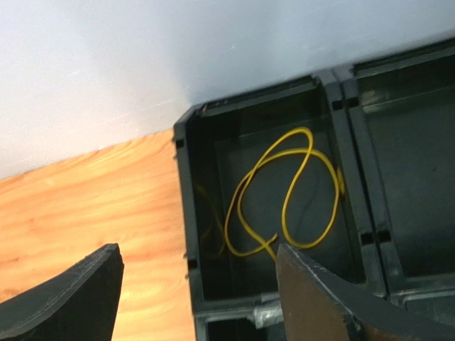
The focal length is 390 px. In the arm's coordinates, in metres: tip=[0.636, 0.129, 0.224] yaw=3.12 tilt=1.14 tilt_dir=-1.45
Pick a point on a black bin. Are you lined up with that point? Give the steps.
Black bin: at (444, 164)
Going straight down, the gripper lands at: (273, 280)
Gap right in the image ≈ 0.137 m
Gap up in the image ≈ 0.083 m
Image right, in the arm's axes = (cos(yaw), sin(yaw)) = (cos(3.12), sin(3.12)) = (-1.000, 0.022)
Image up, in the arm's axes = (-sin(yaw), cos(yaw)) = (-0.022, -1.000)
Move = gap right × image right + gap up × image up = 0.137 × (-1.000, 0.022) + 0.083 × (-0.022, -1.000) = (-0.139, -0.080) m
Goal = tip + move = (0.636, 0.129) + (-0.139, -0.080) = (0.497, 0.049) m
Length of the move = √((-0.139)² + (-0.080)²) = 0.160 m
Lined up (within 0.02 m)? 0.160 ≥ 0.02, so no
